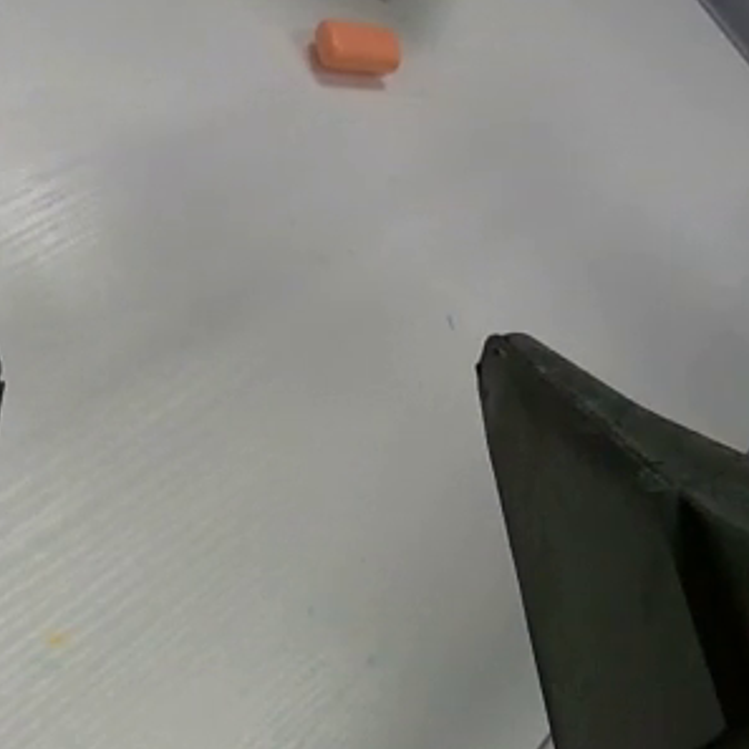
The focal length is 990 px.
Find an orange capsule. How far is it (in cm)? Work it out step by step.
Pixel: (349, 46)
Endpoints: (313, 47), (399, 47)
Size in the image = 399 - 313 = 86 px
Actual size ≈ 4.3 cm
Distance = focal length · actual size / size in the image = 990 · 4.3 / 86 = 49.5 cm
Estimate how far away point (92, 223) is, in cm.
37.0
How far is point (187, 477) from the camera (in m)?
0.343
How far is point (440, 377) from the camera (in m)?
0.415
